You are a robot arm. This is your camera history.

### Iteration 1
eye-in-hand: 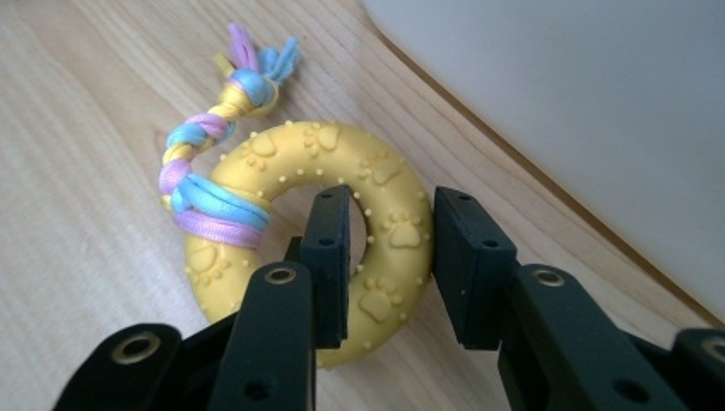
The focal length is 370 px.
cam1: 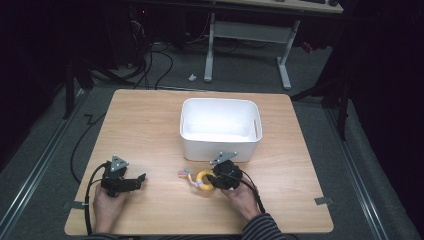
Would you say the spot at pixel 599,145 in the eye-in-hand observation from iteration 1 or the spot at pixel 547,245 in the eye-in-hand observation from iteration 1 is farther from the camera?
That would be the spot at pixel 547,245 in the eye-in-hand observation from iteration 1.
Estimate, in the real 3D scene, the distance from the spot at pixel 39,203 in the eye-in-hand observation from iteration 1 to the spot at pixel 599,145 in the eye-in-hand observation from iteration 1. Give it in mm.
Roughly 195 millimetres in a straight line.

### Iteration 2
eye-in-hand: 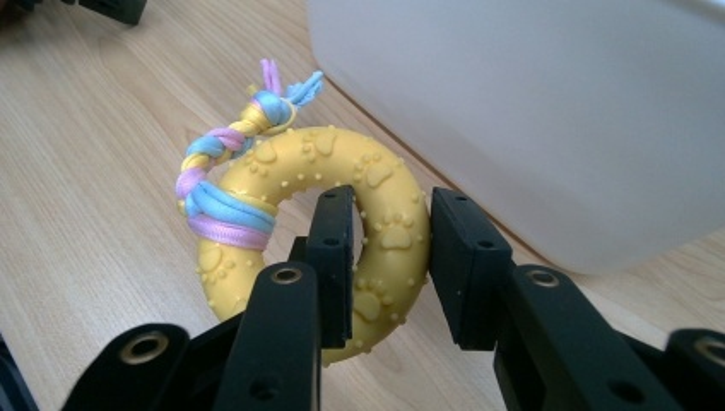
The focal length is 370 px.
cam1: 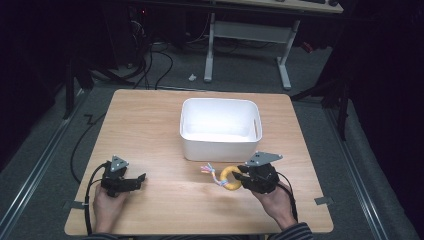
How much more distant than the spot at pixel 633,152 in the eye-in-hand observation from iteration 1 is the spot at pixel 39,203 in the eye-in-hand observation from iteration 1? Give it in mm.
43 millimetres more distance.
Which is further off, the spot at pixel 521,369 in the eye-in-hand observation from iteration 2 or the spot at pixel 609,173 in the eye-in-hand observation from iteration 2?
The spot at pixel 609,173 in the eye-in-hand observation from iteration 2 is the more distant one.
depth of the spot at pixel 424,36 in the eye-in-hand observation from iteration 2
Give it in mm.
160 millimetres or so.
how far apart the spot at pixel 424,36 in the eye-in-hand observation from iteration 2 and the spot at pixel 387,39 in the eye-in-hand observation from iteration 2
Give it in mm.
Looks like 28 millimetres.
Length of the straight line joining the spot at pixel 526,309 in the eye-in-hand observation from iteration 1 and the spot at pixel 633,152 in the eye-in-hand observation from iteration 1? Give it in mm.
About 62 millimetres.
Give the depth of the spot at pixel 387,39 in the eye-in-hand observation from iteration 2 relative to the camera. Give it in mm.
I'd estimate 181 millimetres.
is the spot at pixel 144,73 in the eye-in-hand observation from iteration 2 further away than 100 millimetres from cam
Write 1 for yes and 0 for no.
1
